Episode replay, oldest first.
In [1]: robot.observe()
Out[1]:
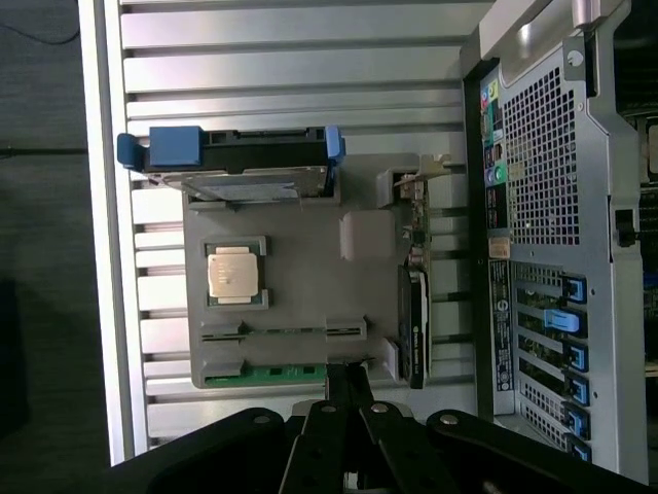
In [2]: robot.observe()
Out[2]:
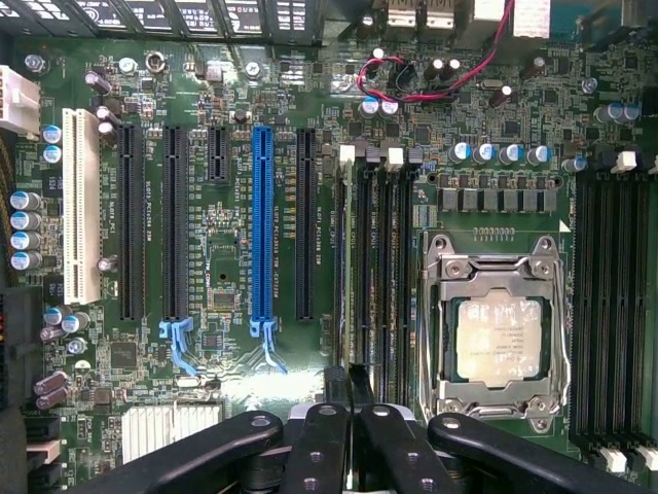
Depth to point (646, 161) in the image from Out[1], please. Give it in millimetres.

358

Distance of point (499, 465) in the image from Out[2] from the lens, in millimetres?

88

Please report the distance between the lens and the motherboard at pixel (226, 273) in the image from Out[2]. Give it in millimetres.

196

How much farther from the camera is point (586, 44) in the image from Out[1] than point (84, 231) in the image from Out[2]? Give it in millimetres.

48

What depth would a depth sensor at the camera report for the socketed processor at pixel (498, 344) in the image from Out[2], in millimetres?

200

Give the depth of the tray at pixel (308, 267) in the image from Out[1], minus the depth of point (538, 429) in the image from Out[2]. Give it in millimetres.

160

